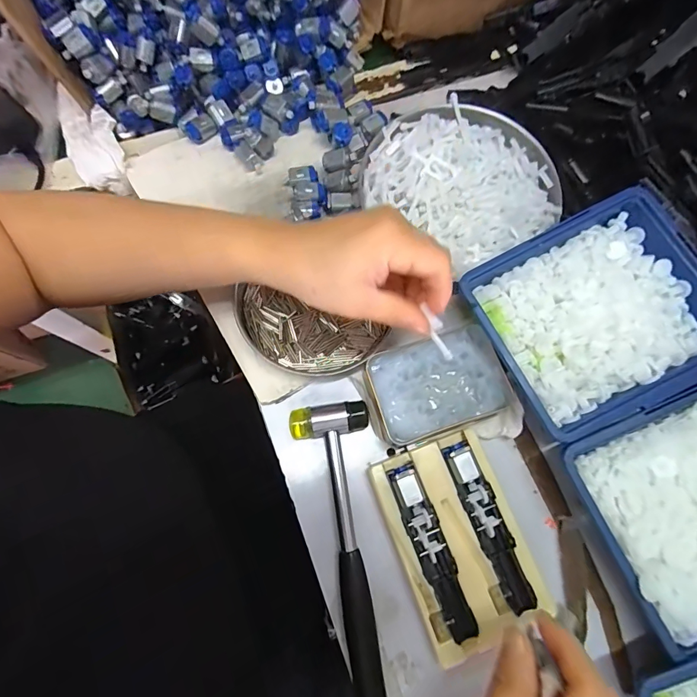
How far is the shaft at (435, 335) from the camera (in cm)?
26.6
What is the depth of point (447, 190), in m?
0.363
